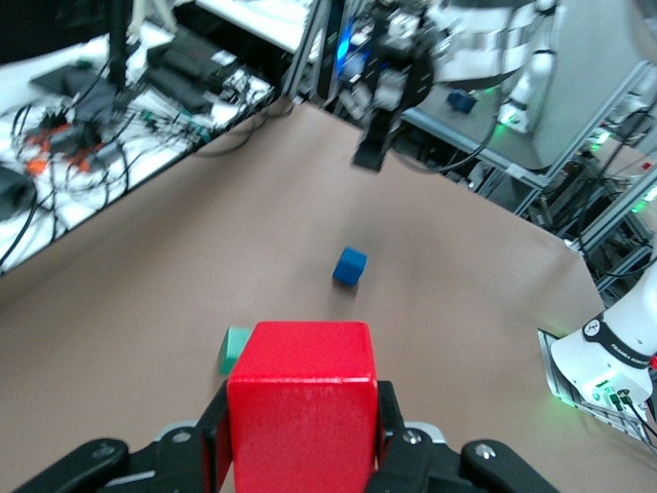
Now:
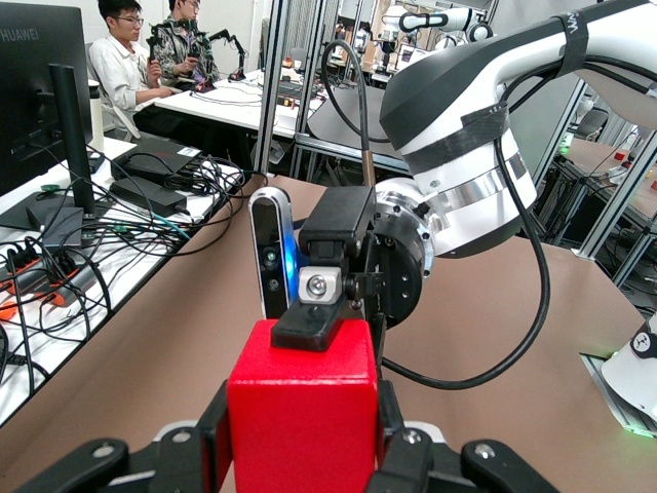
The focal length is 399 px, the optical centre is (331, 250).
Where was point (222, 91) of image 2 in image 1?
[267, 3]
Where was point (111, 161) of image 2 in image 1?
[146, 50]
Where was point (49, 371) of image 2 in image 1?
[69, 227]
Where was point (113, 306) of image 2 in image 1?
[130, 185]
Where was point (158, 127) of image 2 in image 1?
[196, 27]
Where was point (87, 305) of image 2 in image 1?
[108, 179]
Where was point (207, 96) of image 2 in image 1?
[251, 5]
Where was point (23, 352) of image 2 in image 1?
[49, 205]
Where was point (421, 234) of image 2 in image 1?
moved
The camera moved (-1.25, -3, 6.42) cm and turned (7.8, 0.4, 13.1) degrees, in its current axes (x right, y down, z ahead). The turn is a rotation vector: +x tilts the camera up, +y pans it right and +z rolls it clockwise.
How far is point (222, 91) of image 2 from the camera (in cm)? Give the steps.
Match in image 1: (267, 3)
Lens distortion: small
Corrected for the turn = (267, 3) rotated by (-7.8, -0.4, -13.1) degrees = (224, 91)
Disparity in x = 224 − 222 = 2 px, too small to triangulate
Depth ≈ 248.3 cm
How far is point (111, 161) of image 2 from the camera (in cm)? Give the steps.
Match in image 1: (146, 50)
Lens distortion: small
Corrected for the turn = (146, 50) rotated by (-7.8, -0.4, -13.1) degrees = (119, 157)
Disparity in x = 119 − 111 = 8 px, too small to triangulate
Depth ≈ 108.9 cm
